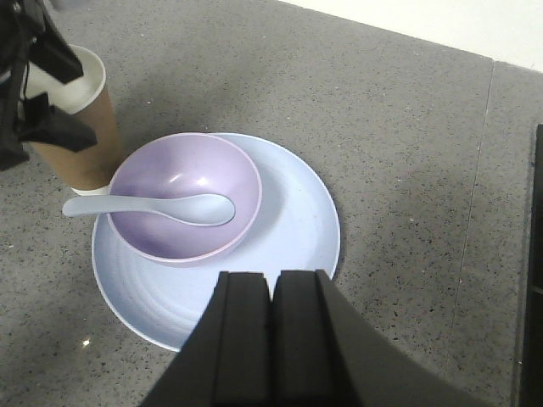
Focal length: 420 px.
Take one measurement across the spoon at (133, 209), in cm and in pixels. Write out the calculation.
Real size ≈ 14.6 cm
Edges: (62, 209), (234, 209)
Apparent size = 234 - 62 = 172 px
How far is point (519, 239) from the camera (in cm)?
42.1
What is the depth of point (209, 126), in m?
0.482
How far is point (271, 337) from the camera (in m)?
0.087
